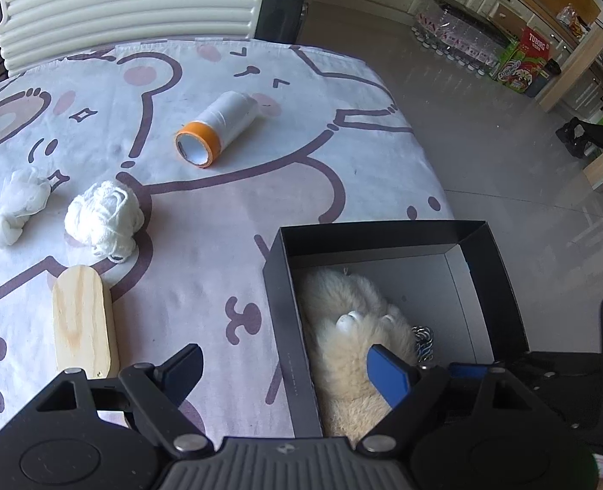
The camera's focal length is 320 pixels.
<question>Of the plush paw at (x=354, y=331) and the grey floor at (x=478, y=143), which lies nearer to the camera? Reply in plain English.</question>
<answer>For the plush paw at (x=354, y=331) versus the grey floor at (x=478, y=143), closer to the camera is the plush paw.</answer>
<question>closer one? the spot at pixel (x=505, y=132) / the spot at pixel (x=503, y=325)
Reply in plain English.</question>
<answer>Of the two, the spot at pixel (x=505, y=132) and the spot at pixel (x=503, y=325), the one nearest the camera is the spot at pixel (x=503, y=325).</answer>
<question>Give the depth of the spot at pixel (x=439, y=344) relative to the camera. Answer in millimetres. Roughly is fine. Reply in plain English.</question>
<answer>The camera depth at the spot at pixel (x=439, y=344) is 266 millimetres.</answer>
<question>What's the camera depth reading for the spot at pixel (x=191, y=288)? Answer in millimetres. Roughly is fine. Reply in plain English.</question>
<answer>The camera is separated from the spot at pixel (x=191, y=288) by 233 millimetres.</answer>
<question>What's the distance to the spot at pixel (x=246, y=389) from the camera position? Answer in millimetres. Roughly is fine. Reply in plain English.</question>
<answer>The camera's distance to the spot at pixel (x=246, y=389) comes out to 209 millimetres.</answer>
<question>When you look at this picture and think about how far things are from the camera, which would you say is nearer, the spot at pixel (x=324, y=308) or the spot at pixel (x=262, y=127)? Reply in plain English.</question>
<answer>For the spot at pixel (x=324, y=308) versus the spot at pixel (x=262, y=127), closer to the camera is the spot at pixel (x=324, y=308).</answer>
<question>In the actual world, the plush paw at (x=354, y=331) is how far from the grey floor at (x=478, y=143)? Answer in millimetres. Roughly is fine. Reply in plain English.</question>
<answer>Measured in 3D, the distance from the plush paw at (x=354, y=331) to the grey floor at (x=478, y=143) is 866 millimetres.</answer>
